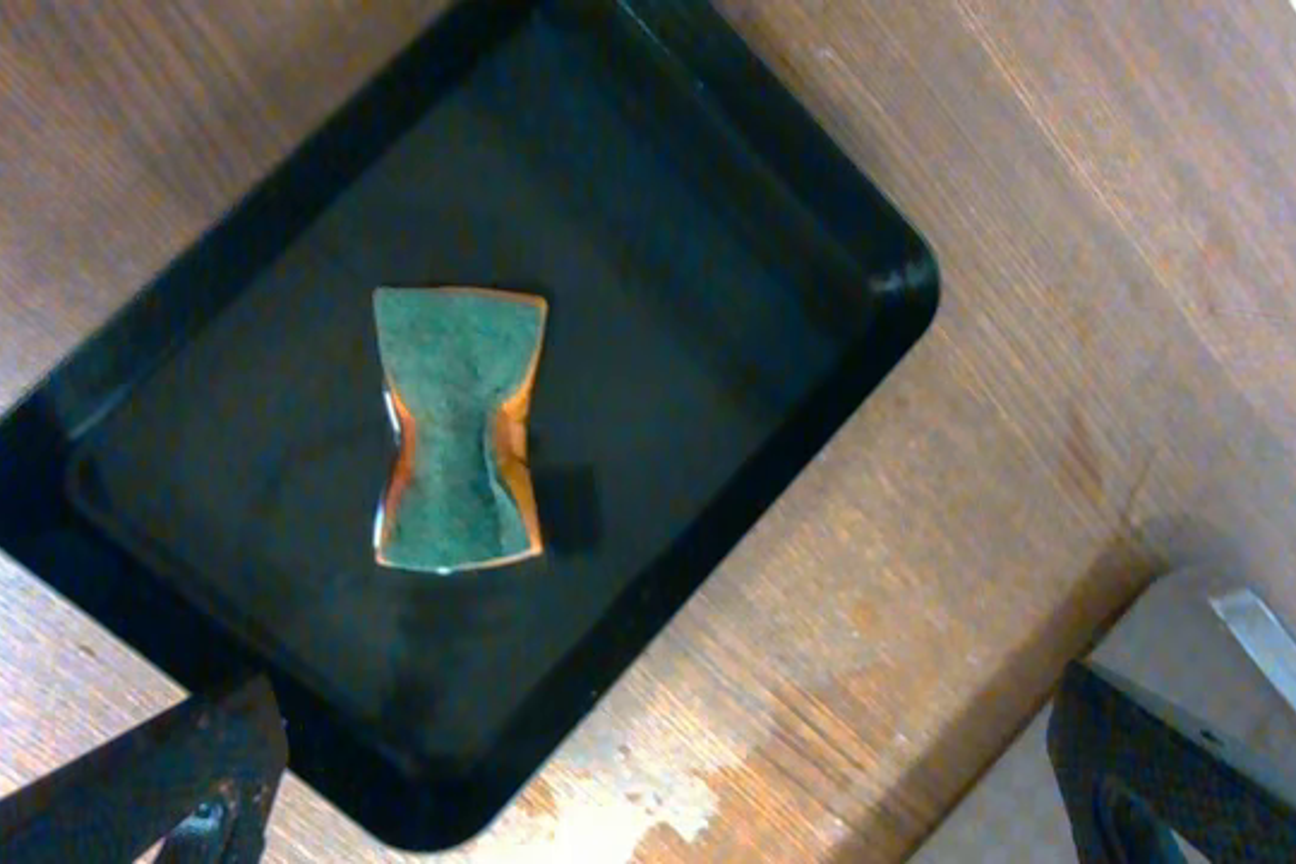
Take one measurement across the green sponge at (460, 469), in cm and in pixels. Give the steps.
Actual span ≈ 9.3 cm
Endpoints: (460, 286), (460, 572)
Span in the image = 572 − 286 = 286 px
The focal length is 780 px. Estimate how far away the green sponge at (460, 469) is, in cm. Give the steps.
Depth = focal length × actual span ÷ span in the image = 780 × 9.3 ÷ 286 = 25.4 cm
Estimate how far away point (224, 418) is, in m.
0.265
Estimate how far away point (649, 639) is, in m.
0.275
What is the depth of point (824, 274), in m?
0.314
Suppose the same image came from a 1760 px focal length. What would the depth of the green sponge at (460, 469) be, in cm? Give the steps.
Depth = focal length × actual span ÷ span in the image = 1760 × 9.3 ÷ 286 = 57.2 cm
